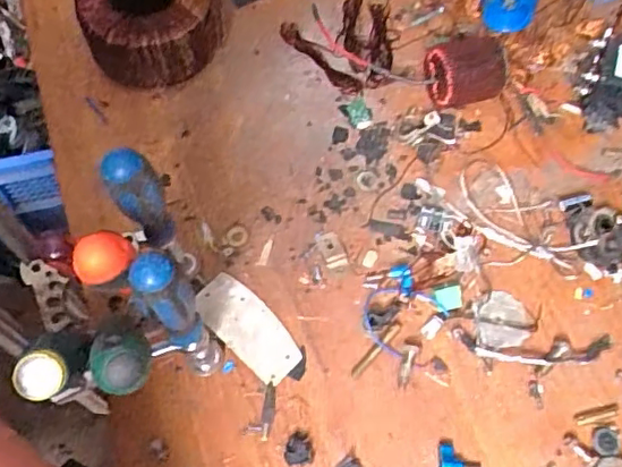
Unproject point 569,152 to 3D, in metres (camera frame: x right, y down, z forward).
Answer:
(0.244, -0.076, 0.620)

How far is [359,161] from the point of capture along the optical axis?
0.609 metres

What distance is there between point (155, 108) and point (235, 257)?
179 millimetres

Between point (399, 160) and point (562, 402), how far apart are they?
0.250 meters

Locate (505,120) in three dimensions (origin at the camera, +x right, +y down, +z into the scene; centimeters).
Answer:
(18.7, -10.8, 63.1)

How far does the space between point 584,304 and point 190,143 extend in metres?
0.377

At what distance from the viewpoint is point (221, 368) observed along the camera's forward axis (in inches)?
20.31

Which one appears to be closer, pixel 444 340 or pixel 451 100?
pixel 444 340

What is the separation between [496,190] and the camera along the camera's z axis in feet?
1.951

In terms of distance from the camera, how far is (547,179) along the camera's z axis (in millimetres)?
604

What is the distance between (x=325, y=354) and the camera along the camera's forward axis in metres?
0.524

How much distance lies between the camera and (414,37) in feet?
2.249

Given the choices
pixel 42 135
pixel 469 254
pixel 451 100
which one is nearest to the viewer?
pixel 469 254

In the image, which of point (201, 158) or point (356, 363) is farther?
point (201, 158)

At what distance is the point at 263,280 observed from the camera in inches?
21.84

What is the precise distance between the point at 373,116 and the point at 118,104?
0.245 m

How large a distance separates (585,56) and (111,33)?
44.6 centimetres

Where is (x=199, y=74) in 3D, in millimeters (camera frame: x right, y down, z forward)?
(-109, -156, 645)

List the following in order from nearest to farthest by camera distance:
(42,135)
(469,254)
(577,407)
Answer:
(577,407), (469,254), (42,135)

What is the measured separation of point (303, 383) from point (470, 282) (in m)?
0.163

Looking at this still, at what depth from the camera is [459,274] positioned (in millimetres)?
551

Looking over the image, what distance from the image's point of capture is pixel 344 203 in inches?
23.34

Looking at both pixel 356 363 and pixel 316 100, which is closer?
pixel 356 363
